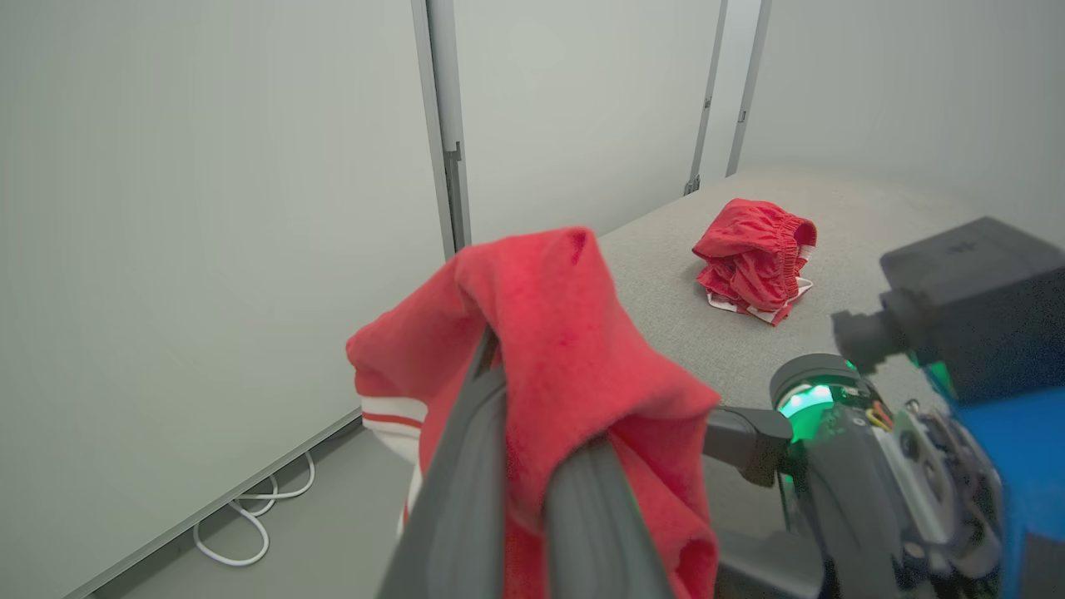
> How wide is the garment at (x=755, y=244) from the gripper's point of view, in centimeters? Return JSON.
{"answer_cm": 11.6}
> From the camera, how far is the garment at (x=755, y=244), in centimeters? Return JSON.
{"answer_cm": 43.3}
